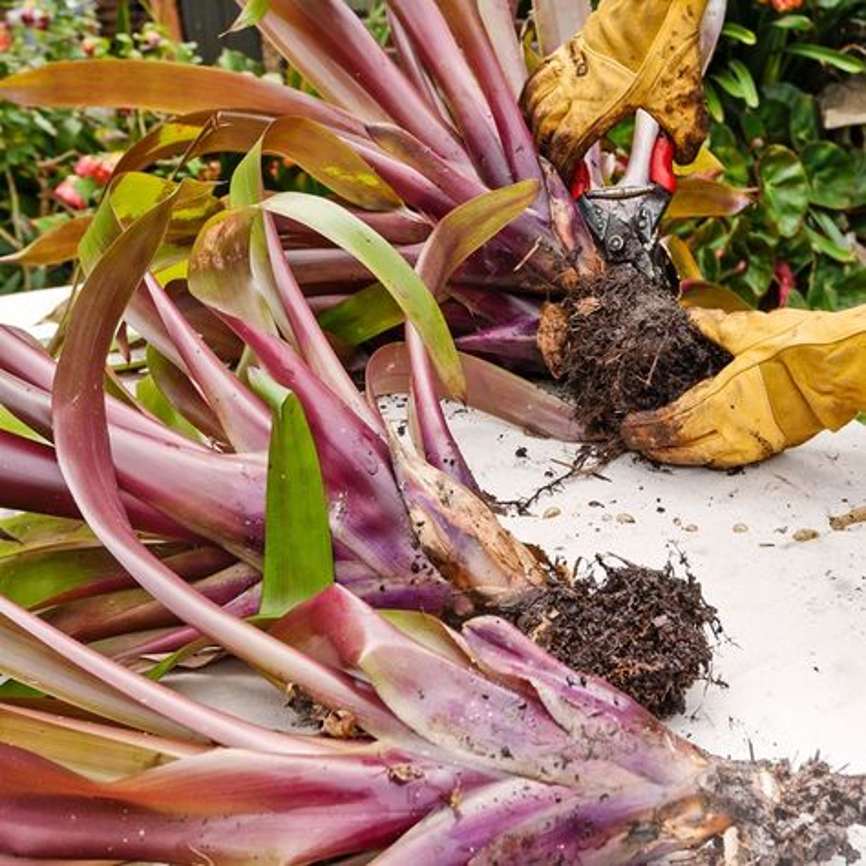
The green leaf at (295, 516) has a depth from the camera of 971 mm.
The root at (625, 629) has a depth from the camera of 965 mm.
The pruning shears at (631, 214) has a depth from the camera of 1335 mm.
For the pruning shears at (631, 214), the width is 60 mm.
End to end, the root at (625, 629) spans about 111 mm.
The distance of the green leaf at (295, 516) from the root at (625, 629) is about 189 mm.
